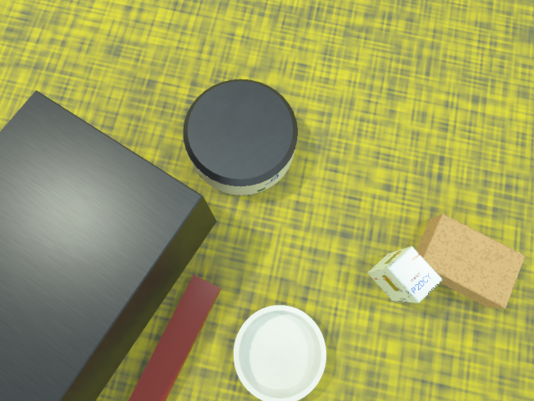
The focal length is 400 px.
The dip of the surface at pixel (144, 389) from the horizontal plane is 0°.
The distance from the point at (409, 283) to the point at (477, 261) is 6.8 centimetres.
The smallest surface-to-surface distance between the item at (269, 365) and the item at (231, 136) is 8.5 centimetres.
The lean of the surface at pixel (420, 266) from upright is 90°.
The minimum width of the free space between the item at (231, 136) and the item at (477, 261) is 11.6 centimetres.
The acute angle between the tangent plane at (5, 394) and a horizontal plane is 0°.
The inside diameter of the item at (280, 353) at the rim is 5.6 centimetres.
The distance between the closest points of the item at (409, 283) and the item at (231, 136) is 9.7 centimetres.
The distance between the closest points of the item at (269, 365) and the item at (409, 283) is 5.6 centimetres.
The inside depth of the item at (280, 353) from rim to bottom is 1.4 centimetres.
